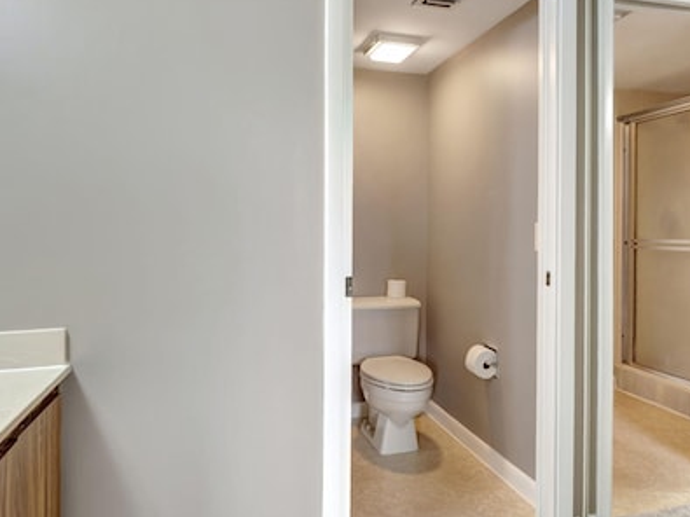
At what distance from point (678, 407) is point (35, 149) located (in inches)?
89.8

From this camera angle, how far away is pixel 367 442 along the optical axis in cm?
297

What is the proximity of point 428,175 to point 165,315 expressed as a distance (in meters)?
2.23

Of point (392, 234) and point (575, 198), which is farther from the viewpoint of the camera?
point (392, 234)

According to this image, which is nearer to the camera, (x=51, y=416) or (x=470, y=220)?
(x=51, y=416)

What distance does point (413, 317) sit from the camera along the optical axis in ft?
10.4

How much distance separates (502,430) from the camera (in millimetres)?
2541

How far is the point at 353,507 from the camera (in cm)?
232

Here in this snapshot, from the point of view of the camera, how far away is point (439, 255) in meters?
3.26

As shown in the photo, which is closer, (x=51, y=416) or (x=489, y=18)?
(x=51, y=416)

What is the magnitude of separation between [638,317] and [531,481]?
0.91 m

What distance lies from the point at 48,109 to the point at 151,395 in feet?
3.08

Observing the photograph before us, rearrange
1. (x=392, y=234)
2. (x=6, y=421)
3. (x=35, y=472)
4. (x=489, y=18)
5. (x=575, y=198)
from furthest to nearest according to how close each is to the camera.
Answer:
(x=392, y=234)
(x=489, y=18)
(x=575, y=198)
(x=35, y=472)
(x=6, y=421)

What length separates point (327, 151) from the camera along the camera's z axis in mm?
1726

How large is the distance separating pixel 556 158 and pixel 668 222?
0.46 meters

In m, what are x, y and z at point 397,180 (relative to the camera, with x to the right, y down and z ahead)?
(0.36, -0.54, 3.38)

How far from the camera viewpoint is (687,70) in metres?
1.56

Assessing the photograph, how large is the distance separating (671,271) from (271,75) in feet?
5.11

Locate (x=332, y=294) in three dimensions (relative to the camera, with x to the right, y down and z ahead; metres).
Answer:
(-0.04, 0.12, 1.77)

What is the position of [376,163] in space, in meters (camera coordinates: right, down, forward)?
(0.22, -0.65, 3.34)

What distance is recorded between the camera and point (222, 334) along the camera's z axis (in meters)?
1.70

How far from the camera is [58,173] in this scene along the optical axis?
1.54 metres

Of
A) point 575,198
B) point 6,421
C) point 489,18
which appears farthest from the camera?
point 489,18
